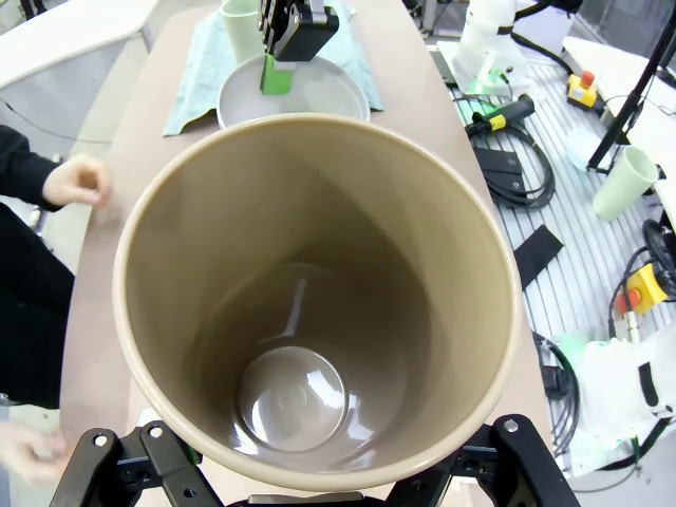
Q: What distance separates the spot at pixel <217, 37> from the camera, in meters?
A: 0.692 m
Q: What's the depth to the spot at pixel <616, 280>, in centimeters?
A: 59.9 cm
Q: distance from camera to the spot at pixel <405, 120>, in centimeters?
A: 57.7 cm
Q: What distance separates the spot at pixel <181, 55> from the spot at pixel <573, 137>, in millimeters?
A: 875 mm
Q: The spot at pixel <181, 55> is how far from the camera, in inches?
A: 27.2 in
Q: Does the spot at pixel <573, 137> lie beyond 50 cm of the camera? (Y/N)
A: Y
